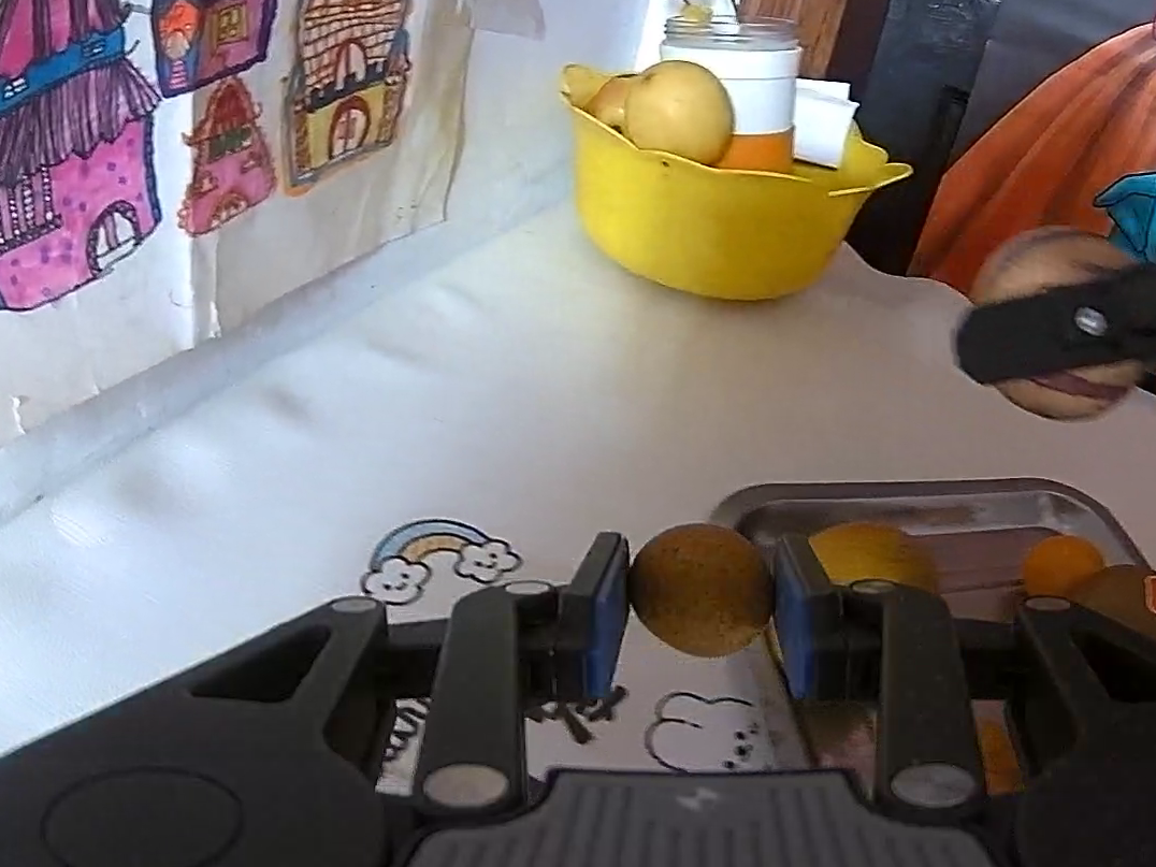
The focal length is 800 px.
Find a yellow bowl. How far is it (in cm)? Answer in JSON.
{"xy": [724, 234], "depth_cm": 42.1}
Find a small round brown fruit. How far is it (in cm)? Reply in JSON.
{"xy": [701, 589], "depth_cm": 13.1}
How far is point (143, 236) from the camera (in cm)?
23.0
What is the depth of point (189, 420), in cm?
27.7
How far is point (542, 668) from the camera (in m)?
0.099
